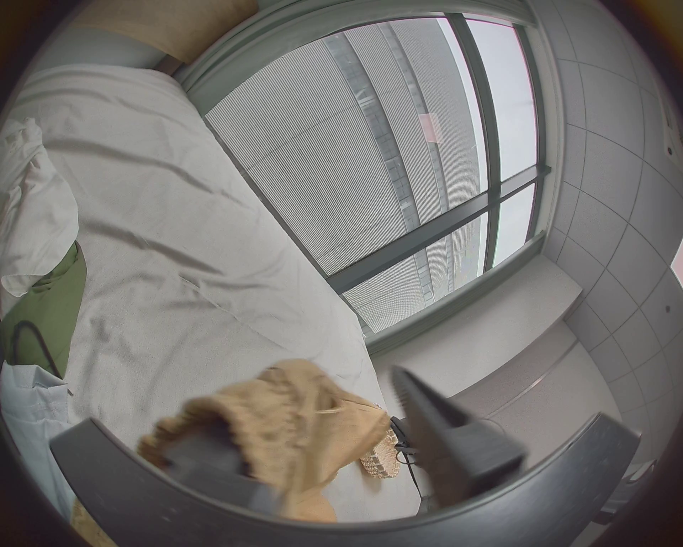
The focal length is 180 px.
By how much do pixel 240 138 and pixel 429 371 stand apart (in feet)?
8.001

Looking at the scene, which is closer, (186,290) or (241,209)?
(186,290)

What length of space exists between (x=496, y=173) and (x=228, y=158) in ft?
6.304

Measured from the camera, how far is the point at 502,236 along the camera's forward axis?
5.266 ft

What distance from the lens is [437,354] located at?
5.762ft

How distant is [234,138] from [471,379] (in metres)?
2.628

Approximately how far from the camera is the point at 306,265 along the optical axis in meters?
1.046

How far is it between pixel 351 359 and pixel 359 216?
2.927 ft

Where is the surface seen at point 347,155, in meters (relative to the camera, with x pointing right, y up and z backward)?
(0.036, 0.682, -0.953)

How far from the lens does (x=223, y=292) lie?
34.8cm

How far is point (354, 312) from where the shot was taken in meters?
1.669

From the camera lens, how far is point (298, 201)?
105.1 cm

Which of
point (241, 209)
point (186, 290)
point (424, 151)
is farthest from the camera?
point (424, 151)

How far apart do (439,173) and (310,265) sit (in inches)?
44.00

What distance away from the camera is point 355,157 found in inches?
38.17

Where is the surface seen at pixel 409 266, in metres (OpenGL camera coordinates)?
(0.575, 0.060, -1.493)

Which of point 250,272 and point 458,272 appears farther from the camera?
point 458,272

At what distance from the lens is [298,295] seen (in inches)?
28.38

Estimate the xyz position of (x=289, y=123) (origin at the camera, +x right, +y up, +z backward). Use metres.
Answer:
(-0.267, 0.778, -0.774)

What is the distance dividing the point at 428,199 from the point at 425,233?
0.261 metres

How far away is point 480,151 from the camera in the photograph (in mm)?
1052

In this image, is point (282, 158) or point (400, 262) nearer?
point (282, 158)

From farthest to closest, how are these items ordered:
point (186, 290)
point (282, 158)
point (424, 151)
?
1. point (424, 151)
2. point (282, 158)
3. point (186, 290)
